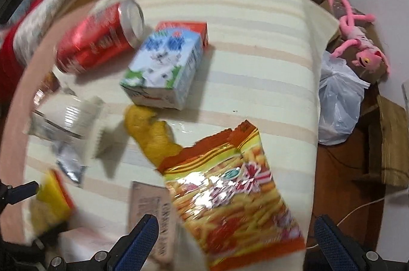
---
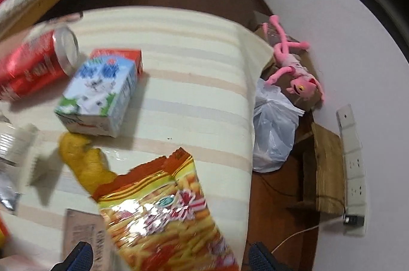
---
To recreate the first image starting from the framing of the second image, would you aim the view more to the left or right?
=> left
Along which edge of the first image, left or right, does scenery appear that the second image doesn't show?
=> left
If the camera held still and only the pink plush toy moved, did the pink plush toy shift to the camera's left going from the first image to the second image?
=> yes
